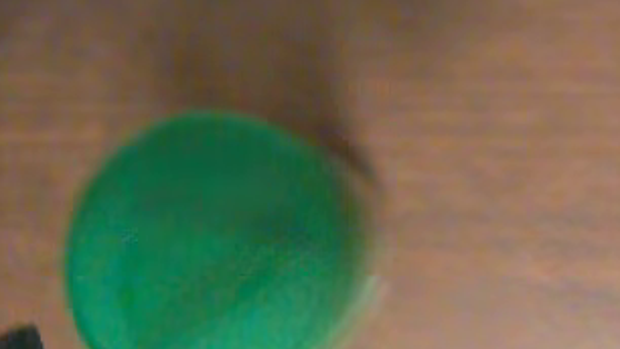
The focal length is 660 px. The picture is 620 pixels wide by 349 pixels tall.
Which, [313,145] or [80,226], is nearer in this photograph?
[80,226]

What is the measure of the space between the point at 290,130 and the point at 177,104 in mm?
44

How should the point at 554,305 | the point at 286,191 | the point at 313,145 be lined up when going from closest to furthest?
the point at 286,191 → the point at 554,305 → the point at 313,145

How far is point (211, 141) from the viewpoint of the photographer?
0.497 ft

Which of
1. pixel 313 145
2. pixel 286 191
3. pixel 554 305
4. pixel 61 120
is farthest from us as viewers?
pixel 61 120

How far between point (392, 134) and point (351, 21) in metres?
0.044

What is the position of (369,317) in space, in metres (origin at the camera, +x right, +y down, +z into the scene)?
(0.021, 0.048, 0.226)

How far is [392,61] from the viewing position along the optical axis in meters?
0.230

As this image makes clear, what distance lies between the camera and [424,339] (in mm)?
222

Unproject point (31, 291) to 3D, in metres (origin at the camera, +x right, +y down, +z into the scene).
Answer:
(-0.100, 0.041, 0.256)

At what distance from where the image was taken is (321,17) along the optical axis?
23.7 cm

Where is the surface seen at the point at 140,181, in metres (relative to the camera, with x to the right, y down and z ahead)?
(-0.038, 0.001, 0.155)

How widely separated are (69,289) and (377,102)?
11.7 centimetres

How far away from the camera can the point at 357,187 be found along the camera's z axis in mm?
230

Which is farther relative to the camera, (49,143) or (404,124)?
(49,143)

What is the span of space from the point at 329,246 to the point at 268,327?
22 mm

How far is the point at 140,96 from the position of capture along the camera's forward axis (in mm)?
251

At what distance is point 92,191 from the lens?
0.521ft

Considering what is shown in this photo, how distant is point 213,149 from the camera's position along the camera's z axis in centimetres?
15.1

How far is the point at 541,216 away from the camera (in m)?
0.215

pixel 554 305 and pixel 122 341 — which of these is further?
pixel 554 305

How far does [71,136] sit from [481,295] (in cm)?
16.0

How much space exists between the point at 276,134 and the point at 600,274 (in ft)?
0.414
